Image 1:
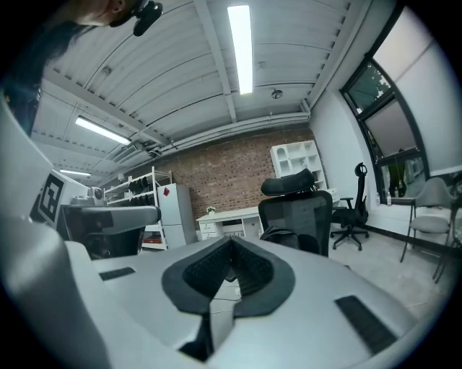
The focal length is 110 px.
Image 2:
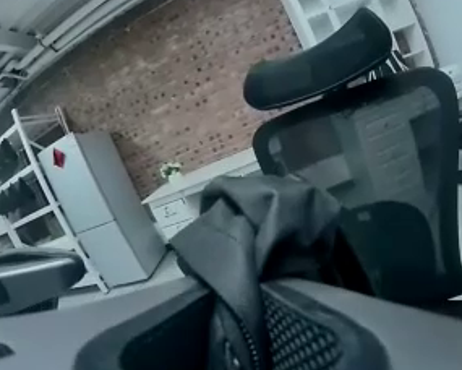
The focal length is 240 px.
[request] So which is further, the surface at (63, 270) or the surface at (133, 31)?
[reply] The surface at (133, 31).
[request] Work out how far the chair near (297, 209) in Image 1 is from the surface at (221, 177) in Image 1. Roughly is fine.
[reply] About 197 cm.
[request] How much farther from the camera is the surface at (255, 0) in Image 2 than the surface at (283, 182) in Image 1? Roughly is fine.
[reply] 109 cm.
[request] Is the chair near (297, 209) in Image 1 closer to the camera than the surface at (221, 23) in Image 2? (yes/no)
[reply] Yes.
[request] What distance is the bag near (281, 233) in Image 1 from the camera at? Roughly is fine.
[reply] About 59 cm.
